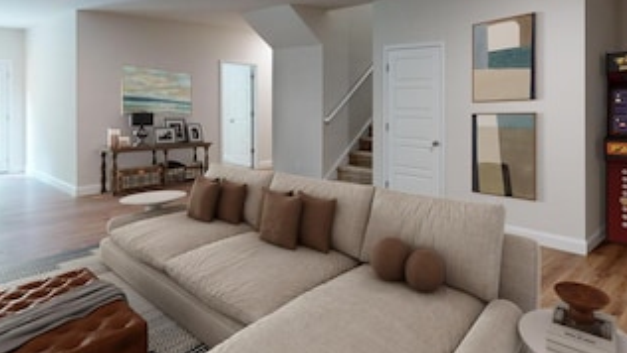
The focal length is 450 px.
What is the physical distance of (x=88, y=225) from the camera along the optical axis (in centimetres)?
524

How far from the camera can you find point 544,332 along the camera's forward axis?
5.63ft

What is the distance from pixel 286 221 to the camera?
2829mm

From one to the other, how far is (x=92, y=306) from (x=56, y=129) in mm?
5989

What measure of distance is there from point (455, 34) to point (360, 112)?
227 centimetres

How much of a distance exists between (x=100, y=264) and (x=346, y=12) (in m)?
4.45

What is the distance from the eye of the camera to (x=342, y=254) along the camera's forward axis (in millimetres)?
2732

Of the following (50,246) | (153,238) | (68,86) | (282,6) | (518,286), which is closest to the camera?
(518,286)

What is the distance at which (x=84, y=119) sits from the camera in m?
6.80

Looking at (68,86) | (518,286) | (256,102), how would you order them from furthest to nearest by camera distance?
1. (256,102)
2. (68,86)
3. (518,286)

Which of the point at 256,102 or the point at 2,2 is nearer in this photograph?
the point at 2,2

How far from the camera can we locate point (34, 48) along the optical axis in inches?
317

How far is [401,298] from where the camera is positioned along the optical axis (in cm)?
208

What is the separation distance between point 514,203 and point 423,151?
114 centimetres

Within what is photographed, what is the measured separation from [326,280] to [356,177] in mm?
3631

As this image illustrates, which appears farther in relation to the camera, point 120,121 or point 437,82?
point 120,121

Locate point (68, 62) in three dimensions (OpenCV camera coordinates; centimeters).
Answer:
(-347, -172, 686)

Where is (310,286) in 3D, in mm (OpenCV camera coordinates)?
(16, 549, 2392)

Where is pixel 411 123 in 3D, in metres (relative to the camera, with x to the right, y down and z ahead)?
(1.17, -0.63, 4.95)

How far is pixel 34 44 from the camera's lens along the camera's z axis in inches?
317

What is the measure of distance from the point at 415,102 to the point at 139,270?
3202 millimetres

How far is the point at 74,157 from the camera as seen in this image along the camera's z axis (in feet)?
22.4
